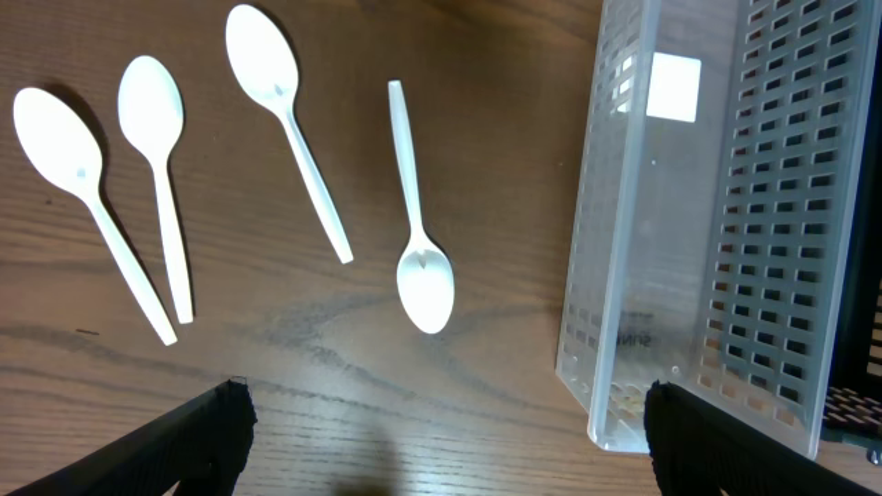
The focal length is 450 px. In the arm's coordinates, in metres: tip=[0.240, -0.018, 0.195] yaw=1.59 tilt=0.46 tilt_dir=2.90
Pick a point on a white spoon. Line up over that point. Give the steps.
White spoon: at (423, 263)
Going straight down, the gripper lands at: (402, 295)
Error right in the picture ≈ 0.013 m
Error up in the picture ≈ 0.022 m
Picture right, in the arm's axes = (cos(yaw), sin(yaw)) = (cos(1.59), sin(1.59)) = (-0.019, 1.000)
Picture up, in the arm's axes = (-sin(yaw), cos(yaw)) = (-1.000, -0.019)
Move = error right × picture right + error up × picture up = 0.013 × (-0.019, 1.000) + 0.022 × (-1.000, -0.019) = (-0.022, 0.013) m
Goal = tip + move = (0.240, -0.018) + (-0.022, 0.013) = (0.218, -0.005) m
Distance to move = √((-0.022)² + 0.013²) = 0.026 m
Lined up before the move (within 0.02 m)? 0.026 ≥ 0.02, so no
